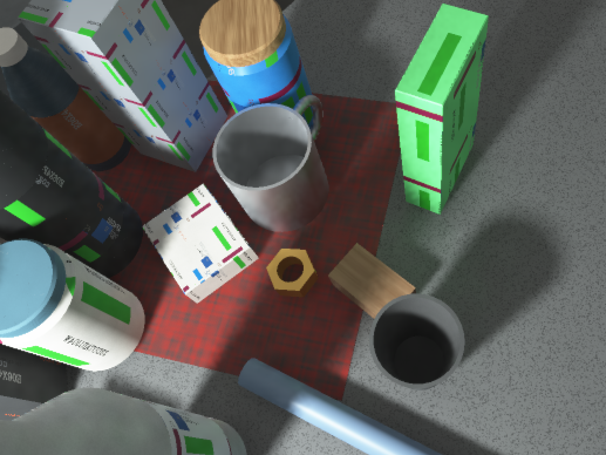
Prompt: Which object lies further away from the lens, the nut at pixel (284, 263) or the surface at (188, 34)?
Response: the surface at (188, 34)

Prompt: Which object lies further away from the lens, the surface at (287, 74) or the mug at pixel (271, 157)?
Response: the mug at pixel (271, 157)

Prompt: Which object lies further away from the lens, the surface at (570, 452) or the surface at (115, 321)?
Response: the surface at (115, 321)

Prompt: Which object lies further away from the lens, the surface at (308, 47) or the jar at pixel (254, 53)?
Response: the surface at (308, 47)

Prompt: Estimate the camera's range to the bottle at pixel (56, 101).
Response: roughly 52.4 cm

